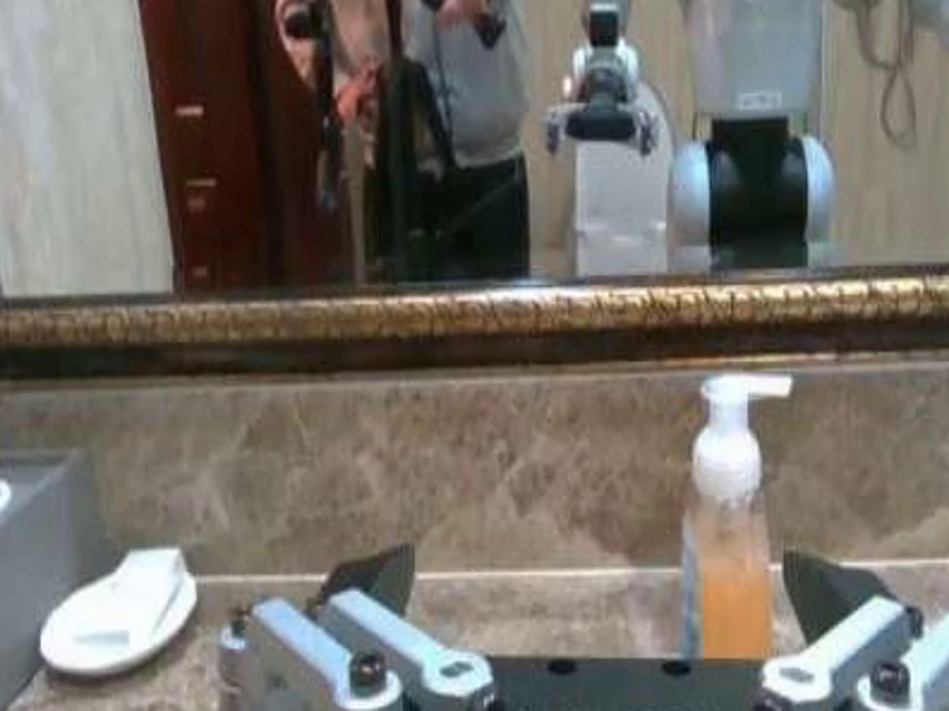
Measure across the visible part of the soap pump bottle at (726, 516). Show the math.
Actual size ≈ 3.9 cm
Endpoints: (687, 513), (763, 519)
Size in pixels = √((763 − 687)² + (519 − 513)²) = 76 px
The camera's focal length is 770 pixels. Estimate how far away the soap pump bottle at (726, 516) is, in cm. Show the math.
Depth = focal length × actual size ÷ size in pixels = 770 × 3.9 ÷ 76 = 39.5 cm
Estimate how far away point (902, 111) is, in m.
2.130
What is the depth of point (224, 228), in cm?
152.0
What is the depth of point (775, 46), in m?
0.956
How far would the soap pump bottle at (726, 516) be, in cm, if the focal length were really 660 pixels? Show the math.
Depth = focal length × actual size ÷ size in pixels = 660 × 3.9 ÷ 76 = 33.9 cm
